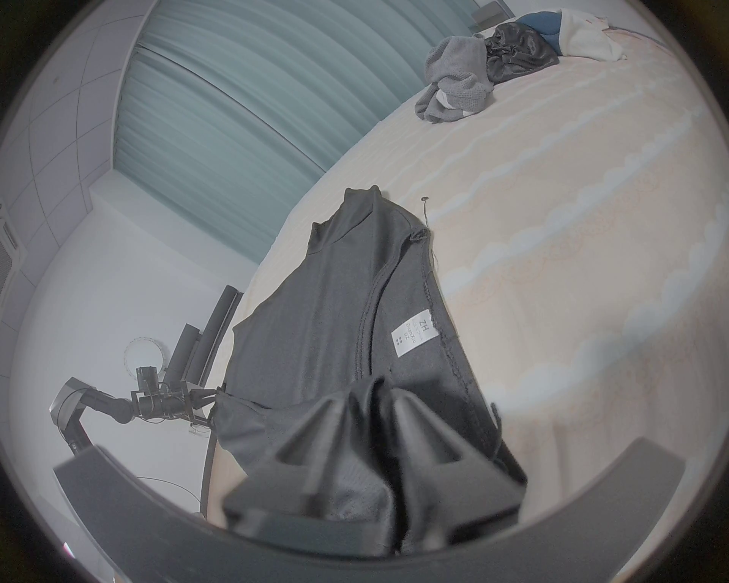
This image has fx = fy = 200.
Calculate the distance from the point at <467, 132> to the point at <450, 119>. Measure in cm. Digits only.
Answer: 8.6
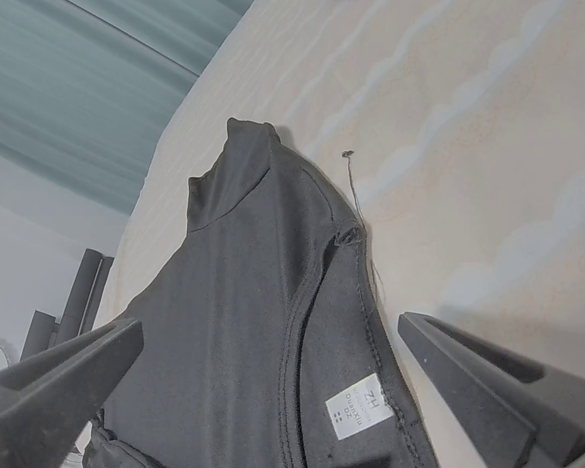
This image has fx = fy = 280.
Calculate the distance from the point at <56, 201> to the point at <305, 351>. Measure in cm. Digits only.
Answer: 268.2
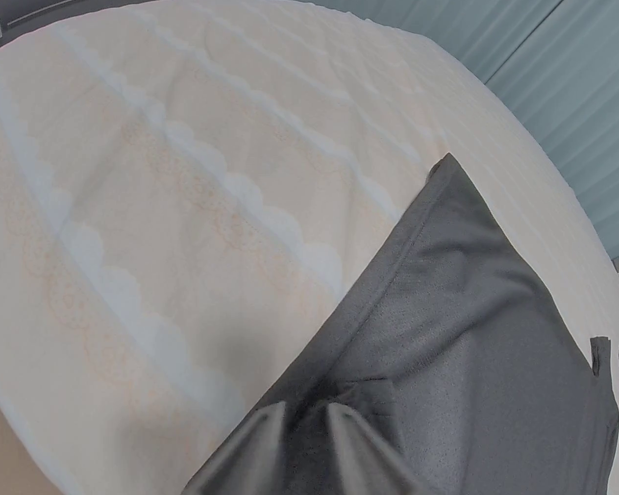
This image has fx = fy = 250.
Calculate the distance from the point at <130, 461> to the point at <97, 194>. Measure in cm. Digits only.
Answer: 11.8
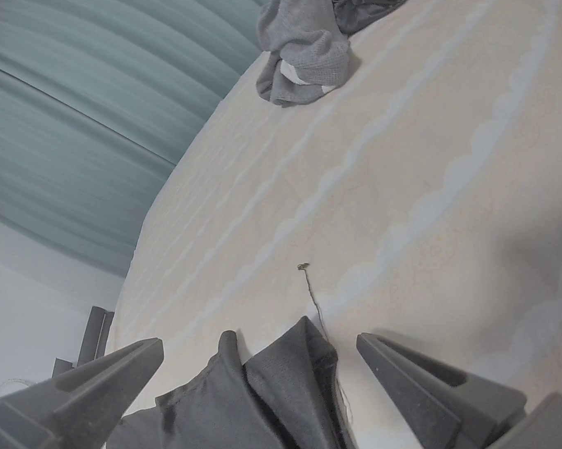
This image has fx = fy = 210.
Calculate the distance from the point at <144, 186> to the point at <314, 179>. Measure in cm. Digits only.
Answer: 173.3
